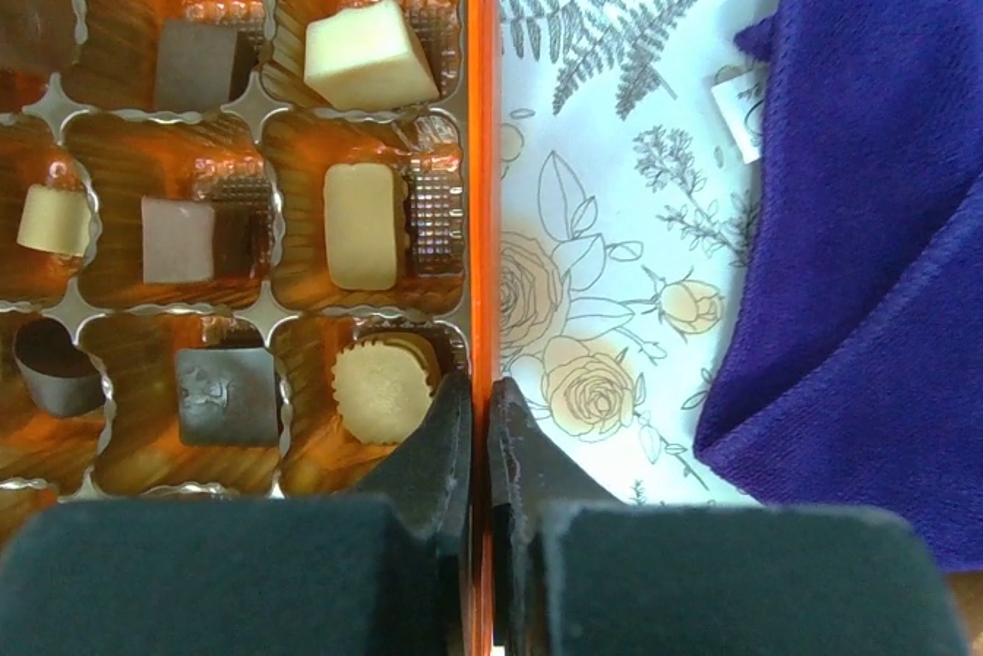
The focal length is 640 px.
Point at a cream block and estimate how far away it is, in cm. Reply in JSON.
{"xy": [366, 69], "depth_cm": 14.6}
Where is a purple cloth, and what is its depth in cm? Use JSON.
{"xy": [906, 400], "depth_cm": 16.2}
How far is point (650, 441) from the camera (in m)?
0.191
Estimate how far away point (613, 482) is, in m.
0.193
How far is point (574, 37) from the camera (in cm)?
18.0
